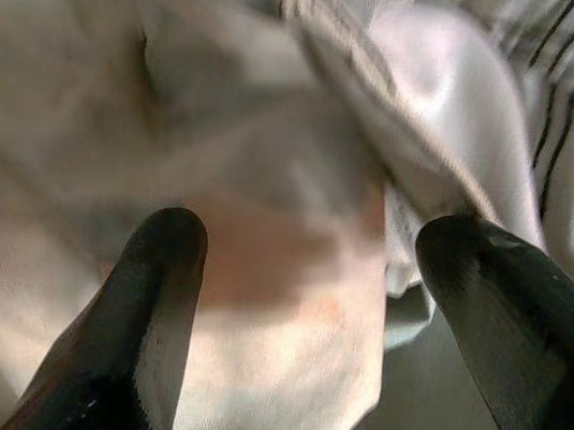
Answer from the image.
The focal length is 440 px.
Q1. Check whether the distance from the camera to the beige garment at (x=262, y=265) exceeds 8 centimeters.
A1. yes

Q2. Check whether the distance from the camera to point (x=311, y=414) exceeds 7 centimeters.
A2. yes

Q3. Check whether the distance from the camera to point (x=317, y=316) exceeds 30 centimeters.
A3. no

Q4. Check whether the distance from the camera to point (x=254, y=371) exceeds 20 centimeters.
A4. no

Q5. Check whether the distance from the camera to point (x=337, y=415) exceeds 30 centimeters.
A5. no

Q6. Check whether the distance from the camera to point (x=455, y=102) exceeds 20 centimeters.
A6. no

